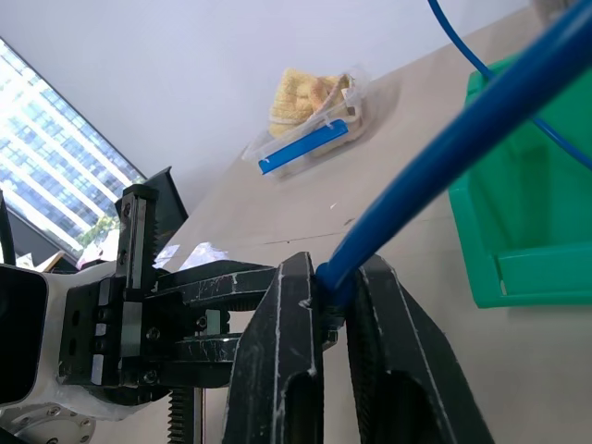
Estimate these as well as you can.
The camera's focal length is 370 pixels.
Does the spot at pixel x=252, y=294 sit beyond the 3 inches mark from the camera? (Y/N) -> Y
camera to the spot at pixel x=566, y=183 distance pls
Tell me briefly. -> The depth of the spot at pixel x=566, y=183 is 232 millimetres.
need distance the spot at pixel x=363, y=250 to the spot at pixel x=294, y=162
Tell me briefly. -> Between the spot at pixel x=363, y=250 and the spot at pixel x=294, y=162, the distance is 503 millimetres.
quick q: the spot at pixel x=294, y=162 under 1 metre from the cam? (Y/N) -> Y
